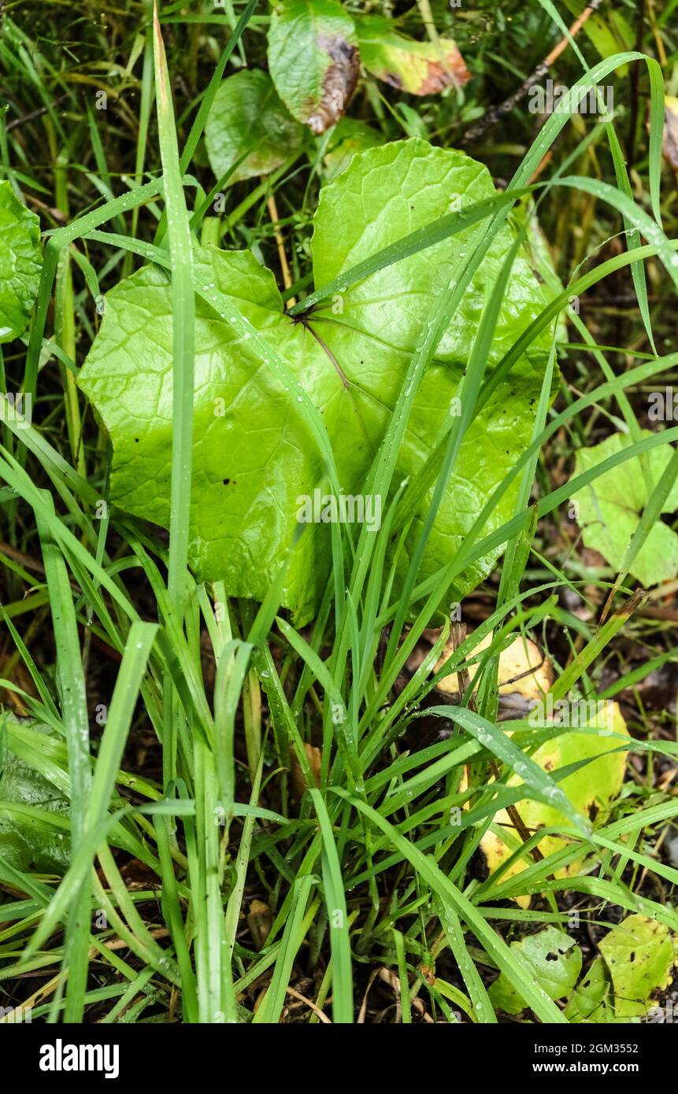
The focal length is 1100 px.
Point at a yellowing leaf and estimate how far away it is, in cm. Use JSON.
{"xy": [575, 787], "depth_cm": 42.1}
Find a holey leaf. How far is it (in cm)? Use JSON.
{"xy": [332, 375], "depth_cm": 38.4}
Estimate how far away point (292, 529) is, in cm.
37.9
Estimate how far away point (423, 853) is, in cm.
35.9
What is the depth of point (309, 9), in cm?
43.0
